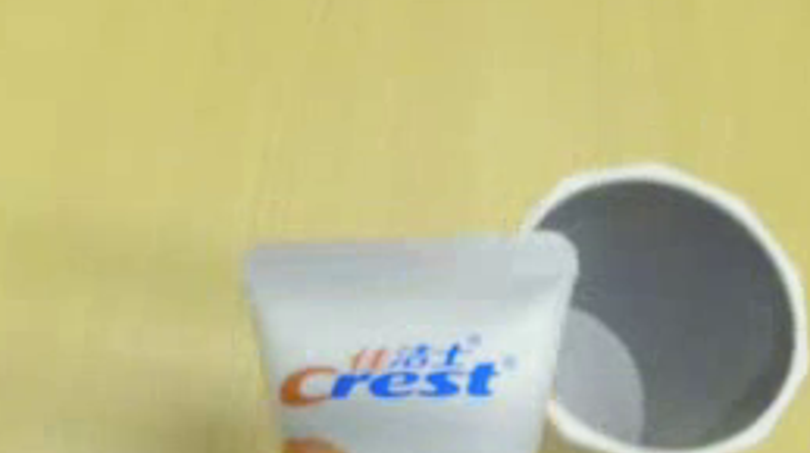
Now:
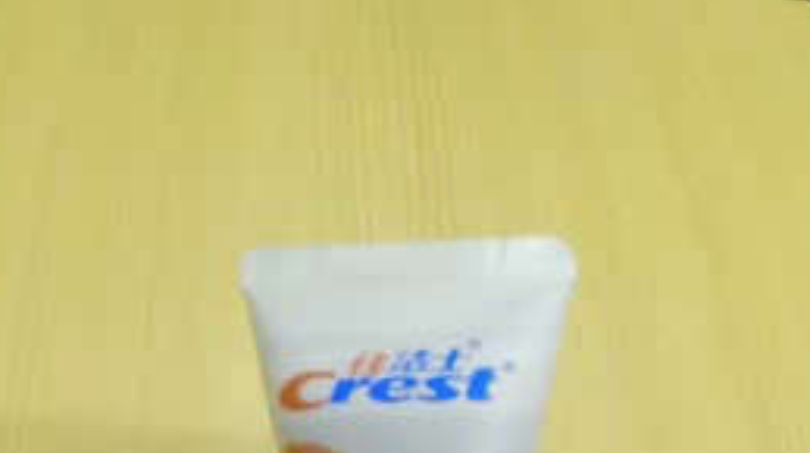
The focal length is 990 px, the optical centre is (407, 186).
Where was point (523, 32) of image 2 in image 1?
out of view
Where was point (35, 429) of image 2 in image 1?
out of view
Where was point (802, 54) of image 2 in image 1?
out of view
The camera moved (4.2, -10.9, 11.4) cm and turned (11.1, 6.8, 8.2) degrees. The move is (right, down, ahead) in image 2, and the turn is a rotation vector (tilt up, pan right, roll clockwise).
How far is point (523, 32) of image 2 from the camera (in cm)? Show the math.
Same point in image 1: out of view, so can't triangulate
Depth by eye ≈ 49.3 cm
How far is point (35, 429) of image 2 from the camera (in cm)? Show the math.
Same point in image 1: out of view, so can't triangulate
Depth by eye ≈ 30.3 cm
